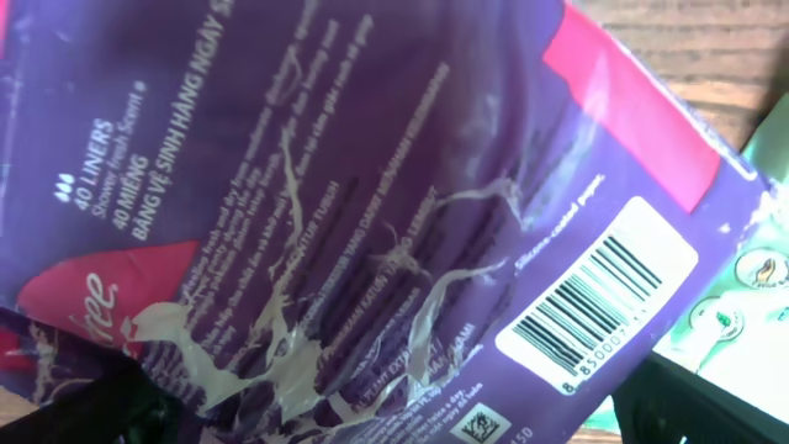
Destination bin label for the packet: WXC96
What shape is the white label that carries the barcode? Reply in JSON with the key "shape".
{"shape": "rounded rectangle"}
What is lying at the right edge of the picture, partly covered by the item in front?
a pale green and white package
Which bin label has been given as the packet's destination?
The packet should go to the bin labelled WXC96.
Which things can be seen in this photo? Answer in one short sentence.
There is a purple packet of liners, a pale green and white package, a wooden surface and dark gripper tips.
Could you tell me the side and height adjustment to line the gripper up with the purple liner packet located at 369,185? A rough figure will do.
Left 0 in / up 2 in.
